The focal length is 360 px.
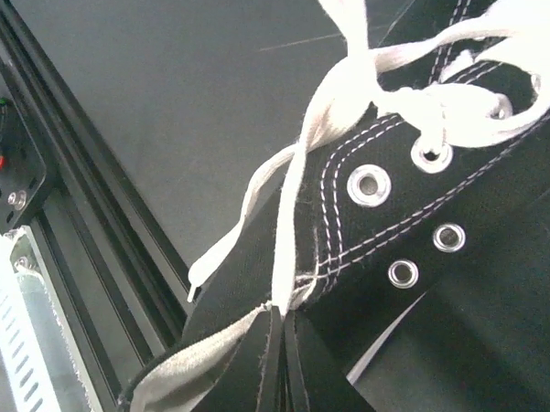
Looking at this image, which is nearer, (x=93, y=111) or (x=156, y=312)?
(x=156, y=312)

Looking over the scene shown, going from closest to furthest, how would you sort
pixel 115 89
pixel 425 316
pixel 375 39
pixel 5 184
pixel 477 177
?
pixel 477 177, pixel 425 316, pixel 375 39, pixel 115 89, pixel 5 184

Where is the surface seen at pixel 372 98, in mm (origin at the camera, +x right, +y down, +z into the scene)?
(26, -28, 94)

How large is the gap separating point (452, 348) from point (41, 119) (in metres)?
0.325

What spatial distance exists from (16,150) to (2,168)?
0.022 m

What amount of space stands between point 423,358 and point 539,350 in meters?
0.036

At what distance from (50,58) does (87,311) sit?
0.773 ft

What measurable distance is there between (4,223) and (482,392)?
12.73 inches

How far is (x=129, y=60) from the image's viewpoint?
0.256 m

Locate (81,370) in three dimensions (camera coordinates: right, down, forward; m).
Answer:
(-0.117, 0.100, 0.214)

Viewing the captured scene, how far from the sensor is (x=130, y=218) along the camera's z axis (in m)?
0.224

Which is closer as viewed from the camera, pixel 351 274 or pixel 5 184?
pixel 351 274

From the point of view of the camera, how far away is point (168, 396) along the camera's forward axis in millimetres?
94

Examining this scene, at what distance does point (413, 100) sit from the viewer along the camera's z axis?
8.7 cm

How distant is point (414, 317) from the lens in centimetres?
13.4

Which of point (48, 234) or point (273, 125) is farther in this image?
point (48, 234)

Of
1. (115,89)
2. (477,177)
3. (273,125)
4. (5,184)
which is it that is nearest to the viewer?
(477,177)

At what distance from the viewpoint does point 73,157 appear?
0.267 meters

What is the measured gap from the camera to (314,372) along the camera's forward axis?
0.063 m

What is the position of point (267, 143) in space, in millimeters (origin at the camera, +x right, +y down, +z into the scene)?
(-4, -31, 182)

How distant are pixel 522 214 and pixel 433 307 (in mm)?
45

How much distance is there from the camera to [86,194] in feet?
0.808

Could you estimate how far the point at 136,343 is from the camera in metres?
0.198
